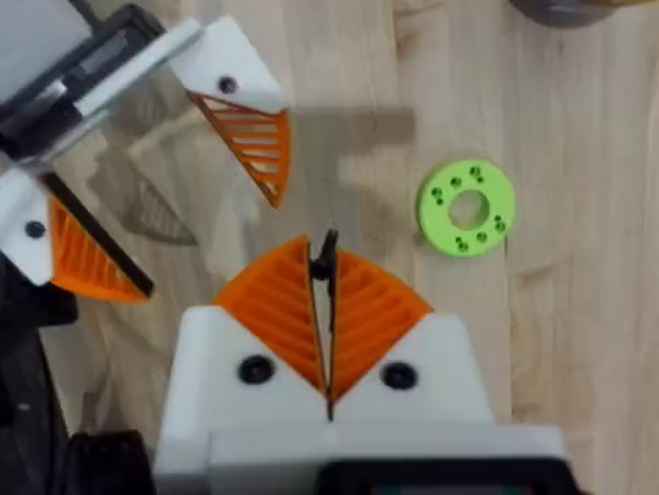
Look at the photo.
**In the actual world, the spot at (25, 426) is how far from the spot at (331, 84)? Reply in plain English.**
It comes to 148.0 centimetres.

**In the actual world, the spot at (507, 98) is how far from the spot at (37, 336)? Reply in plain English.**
It comes to 48.4 centimetres.

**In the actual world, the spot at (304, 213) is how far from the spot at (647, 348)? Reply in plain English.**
It comes to 38.8 centimetres.

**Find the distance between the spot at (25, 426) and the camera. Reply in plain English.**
Looks like 142.9 centimetres.

